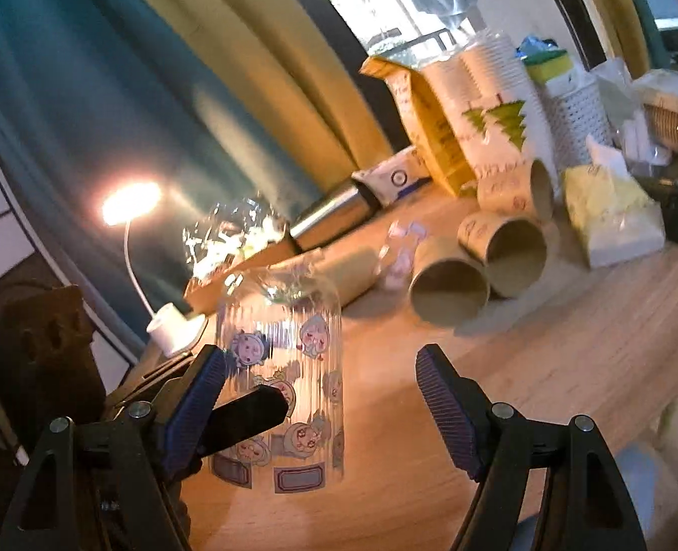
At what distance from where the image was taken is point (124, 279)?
61.8cm

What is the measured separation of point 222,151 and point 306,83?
25.1 centimetres

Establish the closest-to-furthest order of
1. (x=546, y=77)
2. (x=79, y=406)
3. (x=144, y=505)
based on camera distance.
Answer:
(x=144, y=505) → (x=79, y=406) → (x=546, y=77)

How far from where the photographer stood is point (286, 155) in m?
0.547

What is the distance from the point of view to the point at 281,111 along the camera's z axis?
0.498m

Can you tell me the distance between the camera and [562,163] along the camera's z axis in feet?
1.008

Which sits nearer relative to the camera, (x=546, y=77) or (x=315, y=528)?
(x=315, y=528)

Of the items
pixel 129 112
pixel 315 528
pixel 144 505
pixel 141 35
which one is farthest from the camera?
pixel 129 112

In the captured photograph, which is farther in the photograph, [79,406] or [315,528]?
[315,528]

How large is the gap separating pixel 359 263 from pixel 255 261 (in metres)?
0.276

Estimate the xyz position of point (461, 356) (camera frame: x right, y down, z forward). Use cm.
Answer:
(10.7, 7.0, 24.9)

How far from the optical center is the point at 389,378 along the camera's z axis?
0.274 meters

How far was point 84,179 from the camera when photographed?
48.4 centimetres

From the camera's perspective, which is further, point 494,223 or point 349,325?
point 349,325

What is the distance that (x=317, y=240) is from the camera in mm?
586

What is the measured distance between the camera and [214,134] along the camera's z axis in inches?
20.95

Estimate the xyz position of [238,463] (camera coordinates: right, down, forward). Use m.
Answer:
(-0.041, 0.081, 0.109)

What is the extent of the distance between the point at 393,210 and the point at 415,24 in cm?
231.6

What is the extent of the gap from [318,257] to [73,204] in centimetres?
57.8

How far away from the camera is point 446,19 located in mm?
1123

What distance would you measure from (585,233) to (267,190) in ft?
1.811

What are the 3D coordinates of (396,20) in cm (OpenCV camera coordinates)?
(52.0, -212.6, 191.9)

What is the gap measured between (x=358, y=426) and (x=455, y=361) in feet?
0.328
